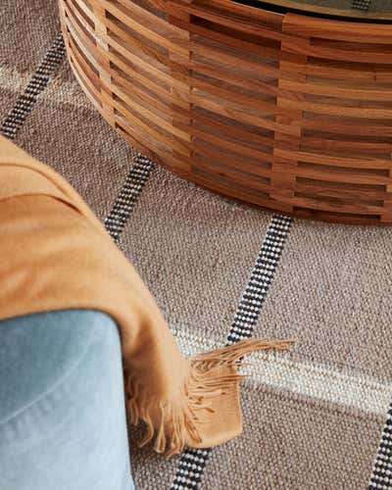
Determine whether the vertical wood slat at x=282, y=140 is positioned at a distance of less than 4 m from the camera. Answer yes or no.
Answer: Yes.
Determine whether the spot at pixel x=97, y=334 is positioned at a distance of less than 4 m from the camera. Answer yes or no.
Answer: Yes.
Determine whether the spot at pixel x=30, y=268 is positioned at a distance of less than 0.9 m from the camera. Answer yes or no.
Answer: No.
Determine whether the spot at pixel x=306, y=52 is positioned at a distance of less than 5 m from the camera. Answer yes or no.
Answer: Yes.
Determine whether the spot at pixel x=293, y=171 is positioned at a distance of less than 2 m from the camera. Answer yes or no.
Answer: No.
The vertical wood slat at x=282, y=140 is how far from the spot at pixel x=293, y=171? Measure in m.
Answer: 0.08 m.
